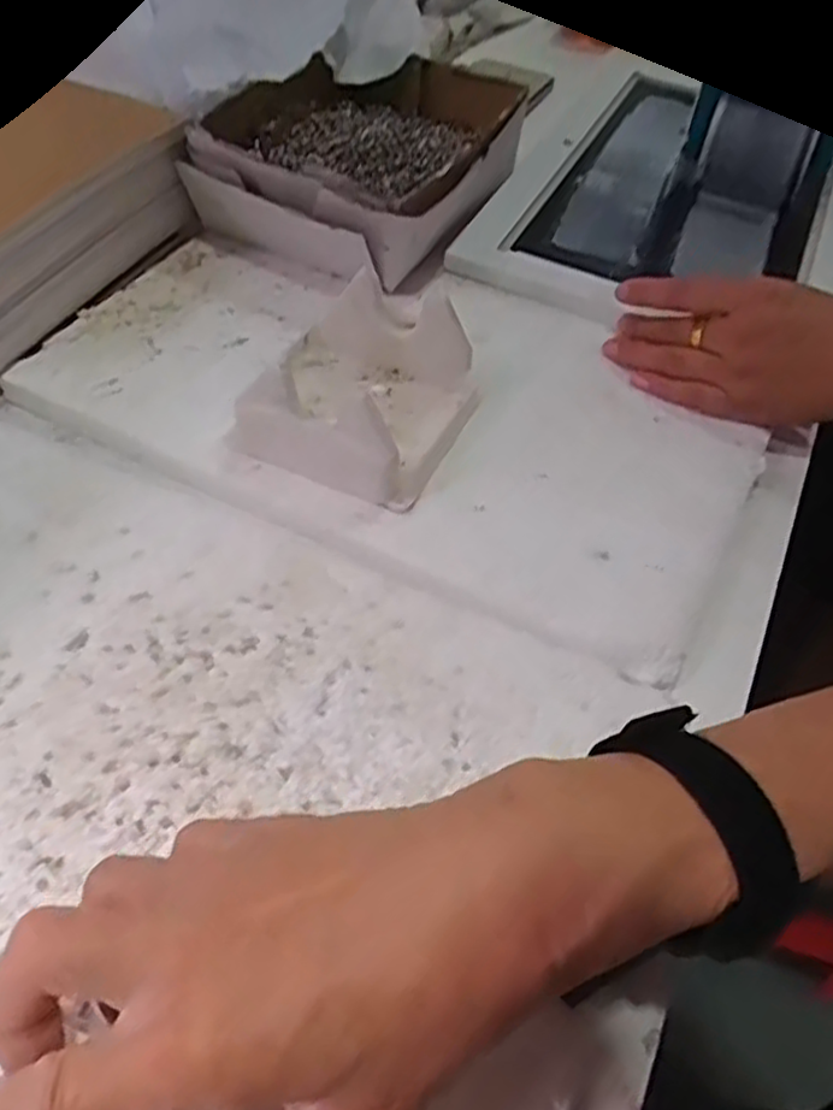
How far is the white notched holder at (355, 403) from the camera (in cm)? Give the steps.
Edge pixels: (436, 288), (312, 481)
True span ≈ 12.1 cm
Span in pixels = √((436 - 312)² + (481 - 288)²) = 229 px
Focal length ≈ 840 px
Distance = focal length × true span / span in pixels = 840 × 12.1 / 229 = 44.4 cm
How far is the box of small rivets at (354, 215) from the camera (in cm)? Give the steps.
Edge pixels: (176, 167), (512, 167)
True span ≈ 23.8 cm
Span in pixels = 512 - 176 = 336 px
Distance = focal length × true span / span in pixels = 840 × 23.8 / 336 = 59.5 cm
